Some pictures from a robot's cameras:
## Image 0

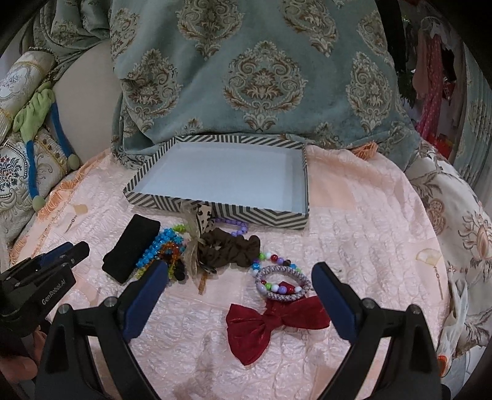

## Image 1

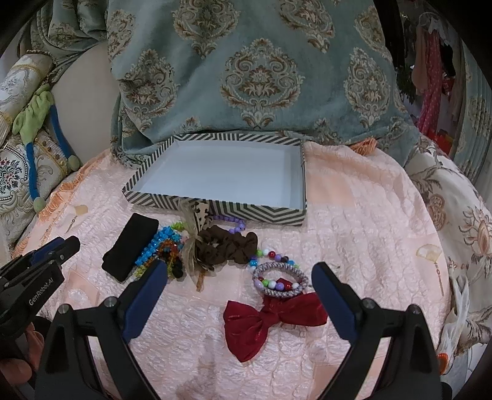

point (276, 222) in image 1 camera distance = 0.270 m.
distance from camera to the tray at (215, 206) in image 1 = 0.274 m.
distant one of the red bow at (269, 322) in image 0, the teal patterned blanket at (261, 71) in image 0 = The teal patterned blanket.
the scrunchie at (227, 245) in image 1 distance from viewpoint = 0.237 m.
